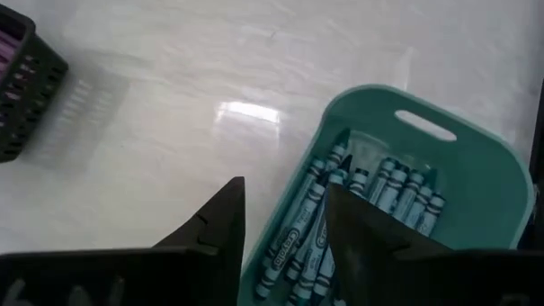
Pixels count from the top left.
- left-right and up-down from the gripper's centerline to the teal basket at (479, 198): 111 millimeters to the right, 28 millimeters down
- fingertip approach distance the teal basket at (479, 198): 43 millimeters
